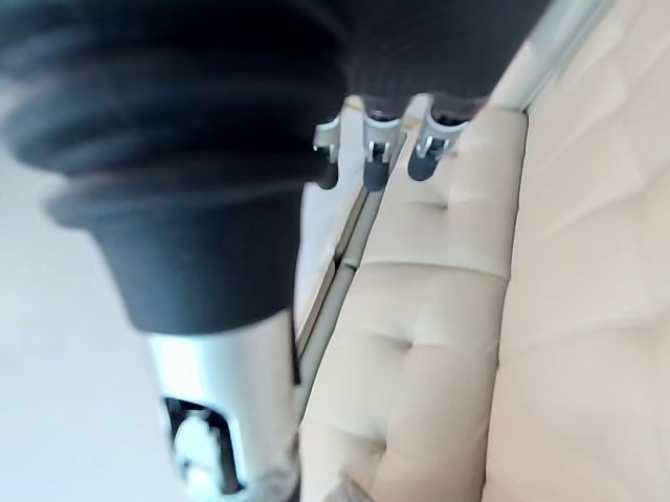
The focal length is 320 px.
[request] Depth of point (424, 69) from the viewer?
[A] 136 millimetres
[B] 71 millimetres
[C] 37 millimetres
[reply] B
[request] Of the two, point (428, 256) and point (133, 276), which one is farther back?
[A] point (133, 276)
[B] point (428, 256)
[reply] B
[request] distance from camera to point (257, 443)?
[A] 10 millimetres
[B] 37 millimetres
[C] 19 millimetres
[D] 72 millimetres
[reply] D
[request] Range to point (433, 350)?
[A] 601 millimetres
[B] 1048 millimetres
[C] 1828 millimetres
[D] 3187 millimetres
[reply] A
[request] Estimate, in the real 3D scene, the distance from point (133, 276) to point (257, 443).
[A] 13 millimetres
[B] 19 millimetres
[C] 30 millimetres
[D] 45 millimetres
[reply] D
